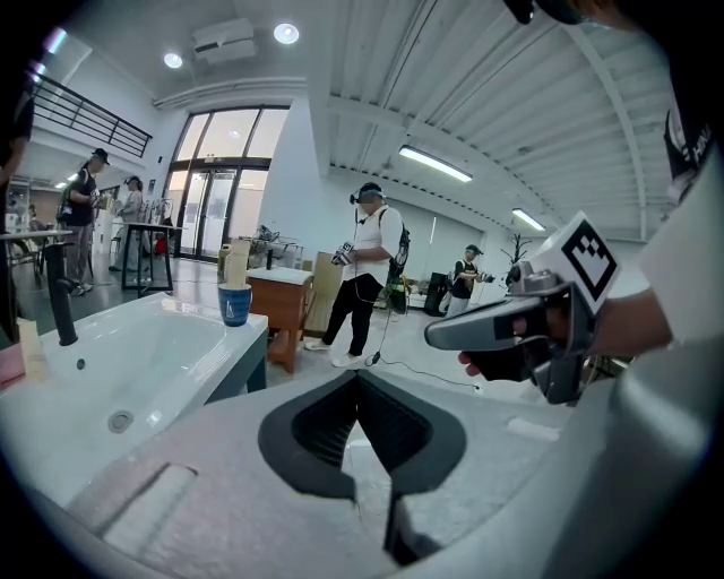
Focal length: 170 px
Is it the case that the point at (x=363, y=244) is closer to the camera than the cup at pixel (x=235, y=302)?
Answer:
no
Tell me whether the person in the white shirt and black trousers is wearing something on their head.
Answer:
Yes, that person is wearing a device strapped on their head.
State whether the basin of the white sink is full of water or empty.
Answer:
The sink basin is empty.
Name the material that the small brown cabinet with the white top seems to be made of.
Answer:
Wood
